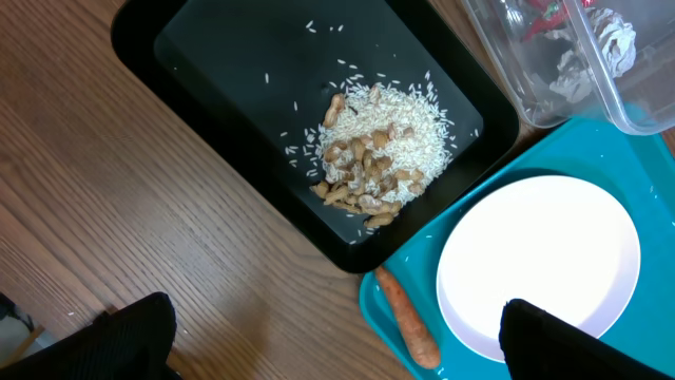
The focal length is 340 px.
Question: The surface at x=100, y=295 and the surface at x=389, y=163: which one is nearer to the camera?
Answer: surface at x=389, y=163

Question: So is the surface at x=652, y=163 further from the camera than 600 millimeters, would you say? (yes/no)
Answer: No.

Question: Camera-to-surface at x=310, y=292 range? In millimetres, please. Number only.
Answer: 333

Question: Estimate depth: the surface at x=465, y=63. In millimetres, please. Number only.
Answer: 261

